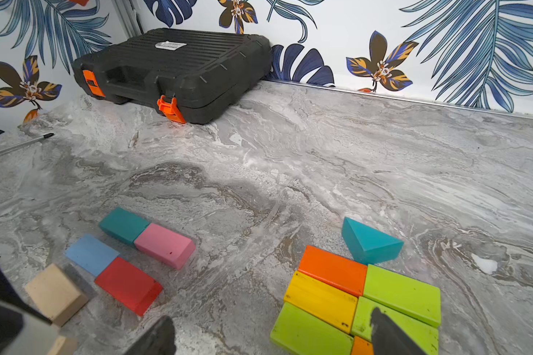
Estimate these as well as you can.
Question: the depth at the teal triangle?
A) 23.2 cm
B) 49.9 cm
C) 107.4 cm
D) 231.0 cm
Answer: A

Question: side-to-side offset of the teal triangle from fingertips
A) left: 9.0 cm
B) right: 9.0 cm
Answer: B

